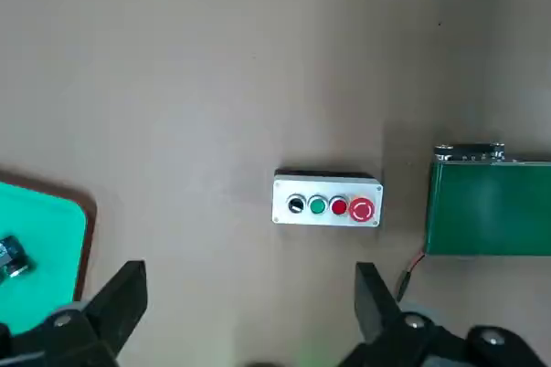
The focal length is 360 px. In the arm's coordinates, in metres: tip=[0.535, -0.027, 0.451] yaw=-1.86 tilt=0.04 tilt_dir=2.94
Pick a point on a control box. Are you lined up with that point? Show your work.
Control box: pixel (310, 198)
Spot straight below the gripper: (270, 137)
Offset right in the picture ≈ 0.062 m
Offset up in the picture ≈ -0.087 m
Picture right, in the arm's axes = (cos(yaw), sin(yaw)) = (cos(-1.86), sin(-1.86)) = (-0.285, -0.958)
Picture up, in the arm's axes = (-sin(yaw), cos(yaw)) = (0.958, -0.285)
Move = offset right * picture right + offset up * picture up = 0.062 * (-0.285, -0.958) + (-0.087) * (0.958, -0.285) = (-0.101, -0.035) m
Target = tip + move = (0.535, -0.027) + (-0.101, -0.035) = (0.434, -0.062) m
Length of the move = sqrt((-0.101)^2 + (-0.035)^2) = 0.107 m
Lined up (within 0.02 m)? 0.107 >= 0.02, so no
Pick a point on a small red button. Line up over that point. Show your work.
Small red button: pixel (360, 207)
Spot straight below the gripper: (270, 137)
Offset right in the picture ≈ 0.138 m
Offset up in the picture ≈ -0.098 m
Picture right, in the arm's axes = (cos(yaw), sin(yaw)) = (cos(-1.86), sin(-1.86)) = (-0.285, -0.958)
Picture up, in the arm's axes = (-sin(yaw), cos(yaw)) = (0.958, -0.285)
Move = offset right * picture right + offset up * picture up = 0.138 * (-0.285, -0.958) + (-0.098) * (0.958, -0.285) = (-0.133, -0.104) m
Target = tip + move = (0.535, -0.027) + (-0.133, -0.104) = (0.402, -0.131) m
Length of the move = sqrt((-0.133)^2 + (-0.104)^2) = 0.169 m
Already lined up (within 0.02 m)? 0.169 >= 0.02, so no
